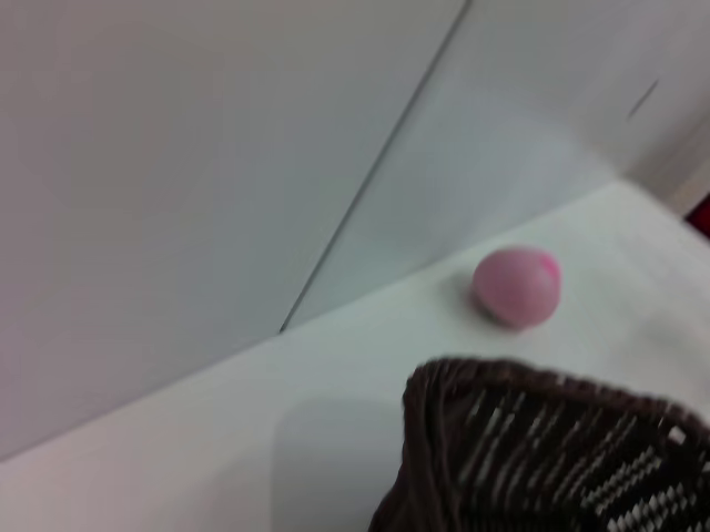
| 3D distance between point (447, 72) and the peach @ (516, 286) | 0.22 m |
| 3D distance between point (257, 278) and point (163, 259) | 0.08 m |
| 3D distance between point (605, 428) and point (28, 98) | 0.31 m |
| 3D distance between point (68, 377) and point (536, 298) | 0.33 m |
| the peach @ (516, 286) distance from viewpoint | 0.49 m |
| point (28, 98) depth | 0.17 m |
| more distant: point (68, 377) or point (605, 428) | point (605, 428) |
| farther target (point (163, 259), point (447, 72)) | point (447, 72) |
